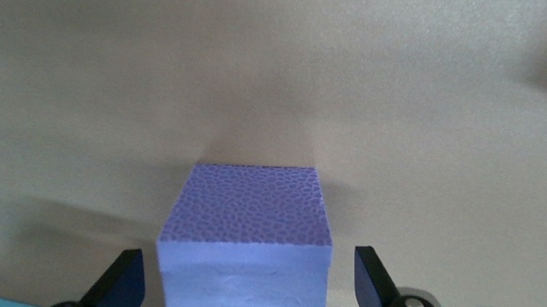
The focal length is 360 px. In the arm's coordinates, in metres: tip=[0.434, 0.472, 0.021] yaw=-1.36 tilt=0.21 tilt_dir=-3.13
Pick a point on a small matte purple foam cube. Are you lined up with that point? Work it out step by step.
Small matte purple foam cube: pixel (244, 256)
Going straight down, the gripper lands at: (249, 253)
Offset right in the picture ~ 0.002 m
Offset up in the picture ~ 0.028 m
Picture right, in the arm's axes = (cos(yaw), sin(yaw)) = (cos(-1.36), sin(-1.36)) = (0.209, -0.978)
Picture up, in the arm's axes = (-sin(yaw), cos(yaw)) = (0.978, 0.209)
Move = offset right * picture right + offset up * picture up = 0.002 * (0.209, -0.978) + 0.028 * (0.978, 0.209) = (0.028, 0.004) m
Goal = tip + move = (0.434, 0.472) + (0.028, 0.004) = (0.462, 0.476) m
Length of the move = sqrt(0.028**2 + 0.004**2) = 0.028 m
Lined up (within 0.02 m)? 0.028 >= 0.02, so no
